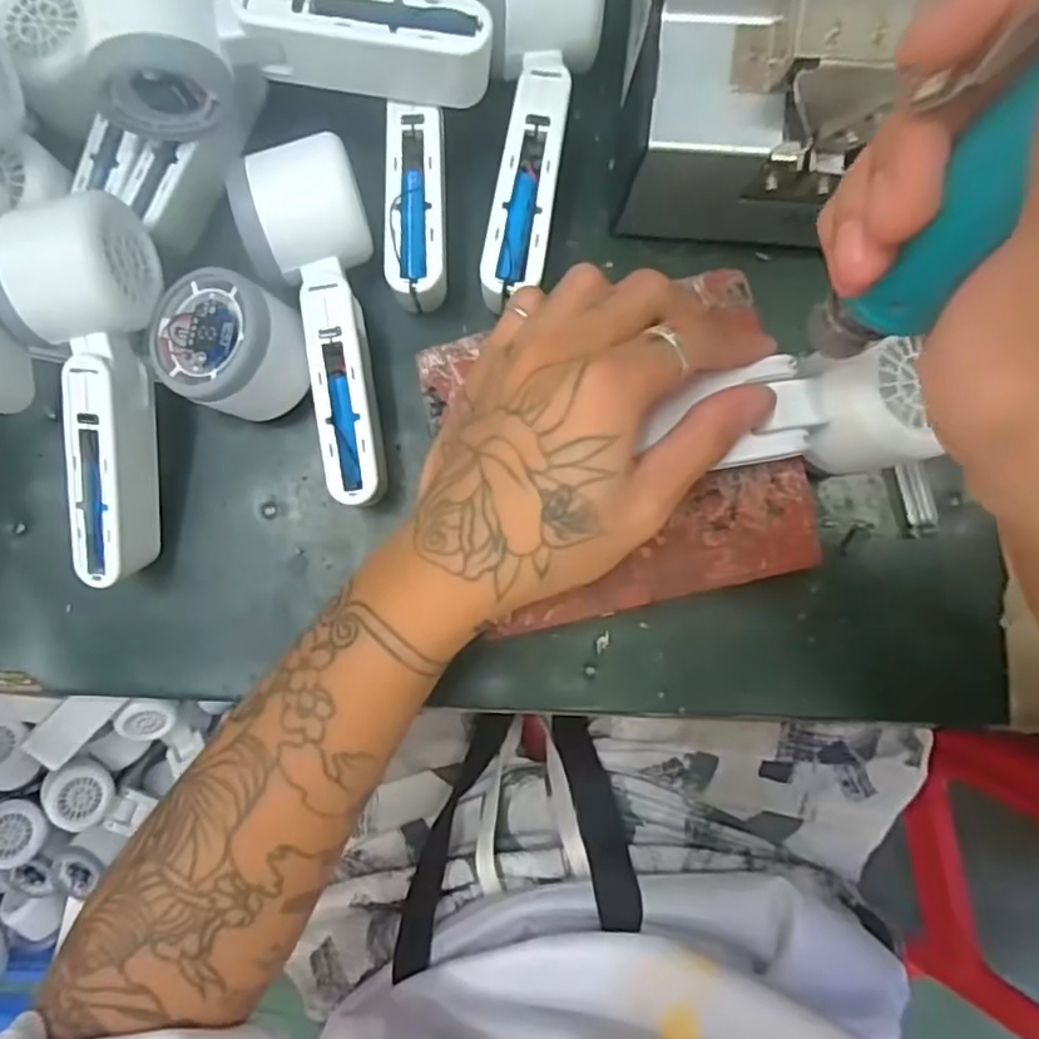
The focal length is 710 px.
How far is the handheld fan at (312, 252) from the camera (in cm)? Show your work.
Edges: (271, 147), (378, 501)
Physical size ≈ 17.0 cm
Apparent size = √((378 - 271)² + (501 - 147)²) = 370 px
Depth = focal length · physical size / apparent size = 710 · 17.0 / 370 = 32.6 cm
